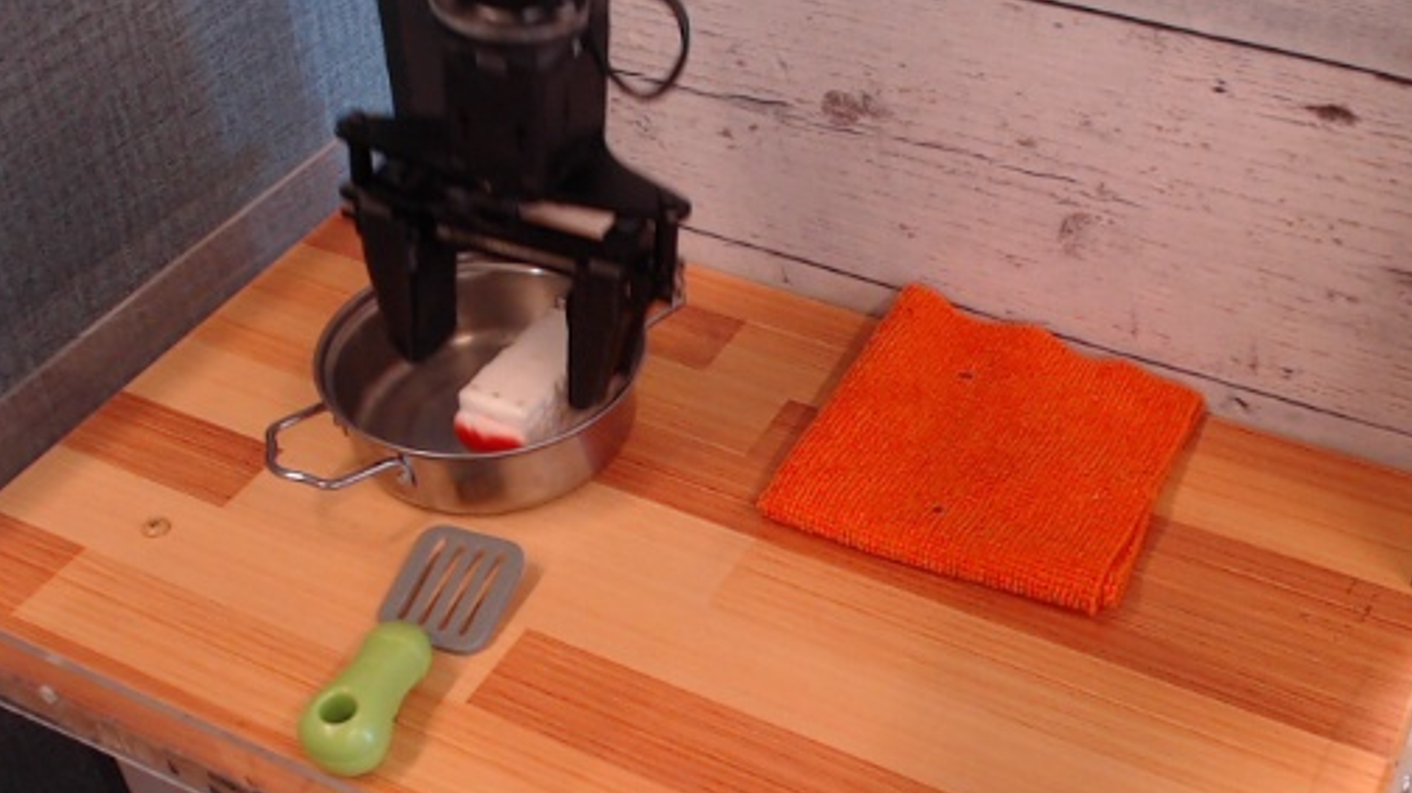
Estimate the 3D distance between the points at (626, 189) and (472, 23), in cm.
6.0
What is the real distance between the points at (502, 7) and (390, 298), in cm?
9.8
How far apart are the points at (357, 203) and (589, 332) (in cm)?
7.7
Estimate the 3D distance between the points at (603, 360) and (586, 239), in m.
0.033
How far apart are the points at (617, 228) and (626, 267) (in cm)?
1.3
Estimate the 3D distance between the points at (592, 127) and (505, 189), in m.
0.038
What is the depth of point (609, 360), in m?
0.473
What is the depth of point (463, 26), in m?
0.415
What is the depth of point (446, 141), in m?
0.448
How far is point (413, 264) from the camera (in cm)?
47.7
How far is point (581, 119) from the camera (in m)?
0.461
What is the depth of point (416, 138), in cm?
46.3
